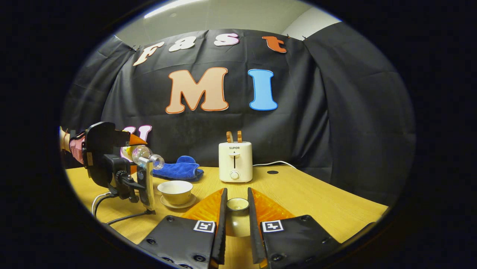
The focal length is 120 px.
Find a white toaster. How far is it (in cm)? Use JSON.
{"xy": [236, 150], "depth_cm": 41.1}
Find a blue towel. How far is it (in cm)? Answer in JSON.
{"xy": [179, 171], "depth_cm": 42.6}
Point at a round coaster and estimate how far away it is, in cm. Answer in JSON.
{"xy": [164, 202], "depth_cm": 20.4}
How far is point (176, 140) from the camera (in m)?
0.67
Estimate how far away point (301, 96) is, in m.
0.60
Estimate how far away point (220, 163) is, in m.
0.44
